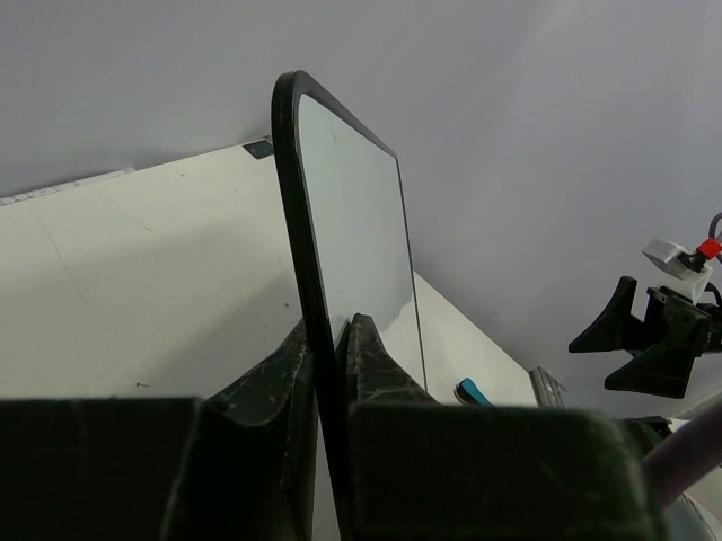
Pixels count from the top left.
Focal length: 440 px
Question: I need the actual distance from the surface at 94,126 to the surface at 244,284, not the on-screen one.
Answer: 19.8 cm.

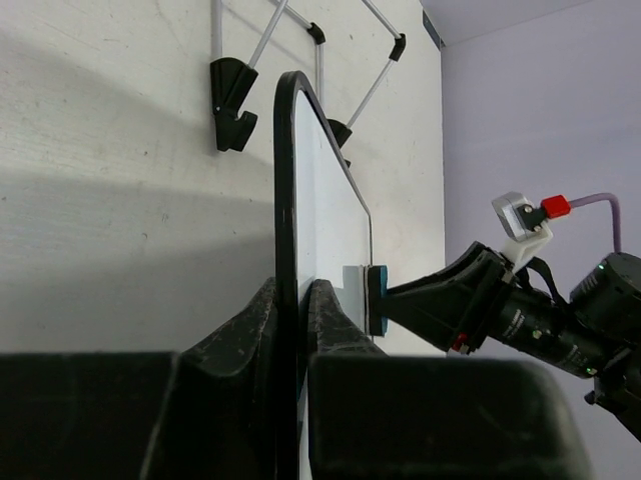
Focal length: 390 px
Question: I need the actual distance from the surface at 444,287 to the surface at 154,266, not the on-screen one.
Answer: 25.8 cm.

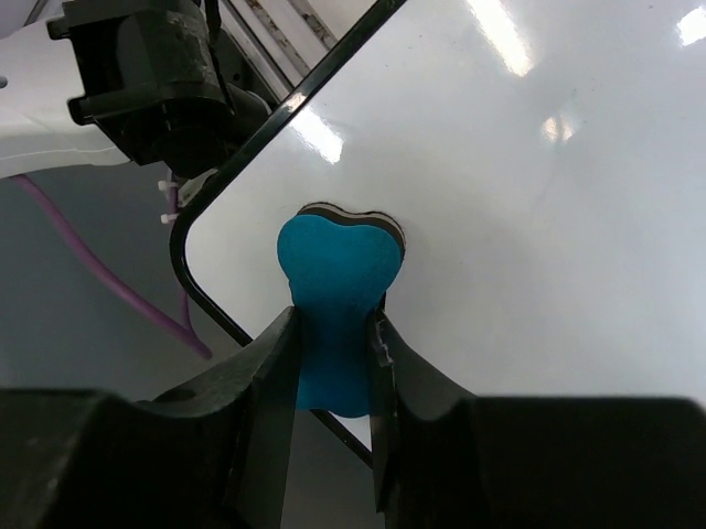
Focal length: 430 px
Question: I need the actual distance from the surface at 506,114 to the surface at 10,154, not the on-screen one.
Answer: 24.9 cm.

